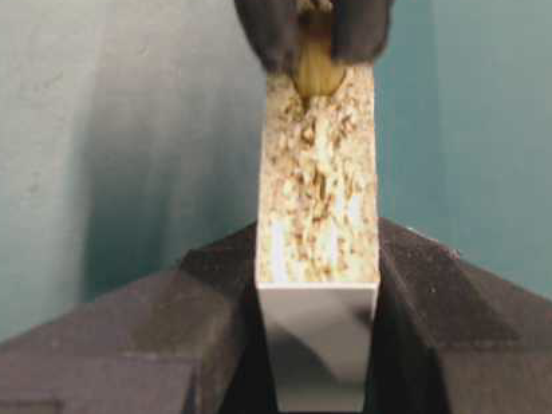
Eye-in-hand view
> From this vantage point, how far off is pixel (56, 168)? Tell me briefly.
6.7 inches.
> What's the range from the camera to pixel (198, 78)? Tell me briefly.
Around 7.1 inches.
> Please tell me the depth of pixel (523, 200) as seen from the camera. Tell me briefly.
Roughly 6.5 inches.
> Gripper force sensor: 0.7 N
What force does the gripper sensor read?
The gripper force sensor reads 0.7 N.
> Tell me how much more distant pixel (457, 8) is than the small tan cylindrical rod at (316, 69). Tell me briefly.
Roughly 2.3 inches farther from the camera.
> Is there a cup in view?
No, there isn't.
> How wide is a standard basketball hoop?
A standard basketball hoop is about 46 cm (18 inches) across.
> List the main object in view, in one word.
Board
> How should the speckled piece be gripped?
Firmly, by its two sides.
